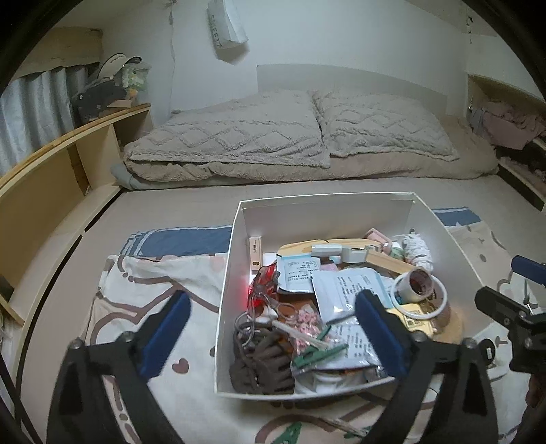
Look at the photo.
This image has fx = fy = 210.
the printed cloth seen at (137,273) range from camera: 32.5 centimeters
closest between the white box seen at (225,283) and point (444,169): the white box seen at (225,283)
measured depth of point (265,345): 17.5 centimeters
